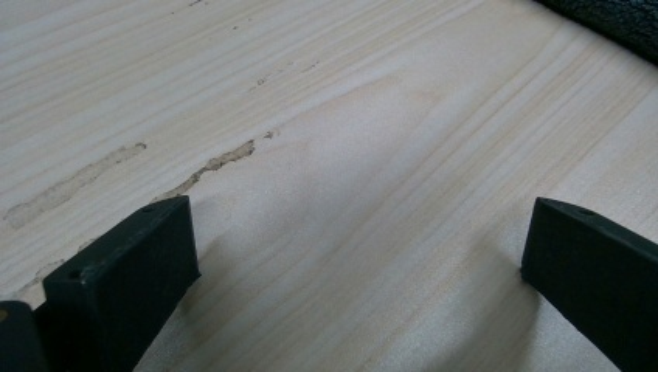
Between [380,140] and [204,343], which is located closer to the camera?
[204,343]

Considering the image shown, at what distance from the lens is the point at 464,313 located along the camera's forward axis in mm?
92

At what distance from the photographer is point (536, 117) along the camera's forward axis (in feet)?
0.402

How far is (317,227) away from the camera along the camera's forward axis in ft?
0.340

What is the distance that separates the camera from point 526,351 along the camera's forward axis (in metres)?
0.088

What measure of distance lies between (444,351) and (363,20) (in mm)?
130

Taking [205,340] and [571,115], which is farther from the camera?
[571,115]

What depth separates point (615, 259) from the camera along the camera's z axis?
0.063m

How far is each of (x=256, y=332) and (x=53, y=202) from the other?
0.079 m

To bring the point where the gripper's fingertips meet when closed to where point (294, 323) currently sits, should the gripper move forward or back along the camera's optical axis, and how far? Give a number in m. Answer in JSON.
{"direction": "back", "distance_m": 0.022}

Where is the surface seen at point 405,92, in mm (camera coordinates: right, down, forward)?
(29, -36, 127)

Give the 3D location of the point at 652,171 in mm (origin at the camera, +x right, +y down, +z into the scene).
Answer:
(108, -5, 112)

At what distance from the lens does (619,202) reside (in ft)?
0.352

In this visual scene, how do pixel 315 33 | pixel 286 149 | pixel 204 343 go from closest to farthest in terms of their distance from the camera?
pixel 204 343 → pixel 286 149 → pixel 315 33

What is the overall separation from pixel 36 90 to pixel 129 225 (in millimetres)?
104

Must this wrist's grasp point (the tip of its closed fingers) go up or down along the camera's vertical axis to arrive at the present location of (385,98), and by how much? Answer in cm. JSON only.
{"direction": "up", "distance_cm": 4.0}

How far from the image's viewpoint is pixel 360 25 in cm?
14.4

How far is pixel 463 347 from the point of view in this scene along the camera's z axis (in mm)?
89

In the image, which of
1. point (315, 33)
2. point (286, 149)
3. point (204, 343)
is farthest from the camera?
point (315, 33)

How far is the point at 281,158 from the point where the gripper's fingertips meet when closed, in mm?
31

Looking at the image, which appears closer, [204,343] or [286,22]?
[204,343]

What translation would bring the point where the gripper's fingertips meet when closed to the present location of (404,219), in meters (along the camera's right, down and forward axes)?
(0.014, 0.003, -0.009)

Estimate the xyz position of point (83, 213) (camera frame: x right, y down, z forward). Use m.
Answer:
(-0.078, 0.009, 0.106)

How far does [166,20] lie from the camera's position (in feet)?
0.480

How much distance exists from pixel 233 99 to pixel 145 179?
0.042 m

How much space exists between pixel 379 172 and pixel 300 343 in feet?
0.187

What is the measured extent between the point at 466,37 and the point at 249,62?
91mm
